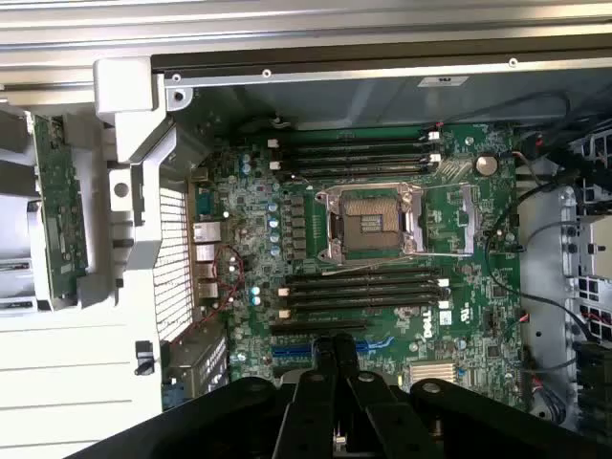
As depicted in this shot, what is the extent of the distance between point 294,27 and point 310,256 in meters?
0.226

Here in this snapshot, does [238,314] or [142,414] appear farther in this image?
[238,314]

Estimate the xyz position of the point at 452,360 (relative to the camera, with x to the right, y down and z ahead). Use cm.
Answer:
(14.2, 12.3, 36.0)

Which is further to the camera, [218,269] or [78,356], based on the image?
[78,356]

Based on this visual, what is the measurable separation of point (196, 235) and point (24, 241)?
0.185 m

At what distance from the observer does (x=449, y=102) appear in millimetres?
293

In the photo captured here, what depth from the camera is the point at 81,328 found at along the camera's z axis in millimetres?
379

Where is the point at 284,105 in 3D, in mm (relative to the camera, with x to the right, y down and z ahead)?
(-16, -99, 291)

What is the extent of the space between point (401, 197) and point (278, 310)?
0.518 feet

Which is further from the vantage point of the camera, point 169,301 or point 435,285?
point 435,285

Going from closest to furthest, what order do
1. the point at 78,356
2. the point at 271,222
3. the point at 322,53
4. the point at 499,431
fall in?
the point at 499,431 → the point at 322,53 → the point at 271,222 → the point at 78,356

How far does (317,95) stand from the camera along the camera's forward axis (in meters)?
0.262

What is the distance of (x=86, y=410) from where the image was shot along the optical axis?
1.243 feet

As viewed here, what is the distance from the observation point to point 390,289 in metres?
0.357

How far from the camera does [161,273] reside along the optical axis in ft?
0.824

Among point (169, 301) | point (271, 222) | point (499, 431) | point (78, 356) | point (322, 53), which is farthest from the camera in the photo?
point (78, 356)

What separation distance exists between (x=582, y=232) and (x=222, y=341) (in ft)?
1.132

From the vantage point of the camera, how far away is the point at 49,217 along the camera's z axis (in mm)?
301

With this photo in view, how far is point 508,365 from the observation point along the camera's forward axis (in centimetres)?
36.2

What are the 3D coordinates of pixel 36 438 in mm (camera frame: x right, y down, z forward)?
(-273, 208, 379)

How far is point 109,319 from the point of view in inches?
14.92

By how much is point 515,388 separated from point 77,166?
1.566 feet

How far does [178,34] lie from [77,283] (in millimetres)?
257
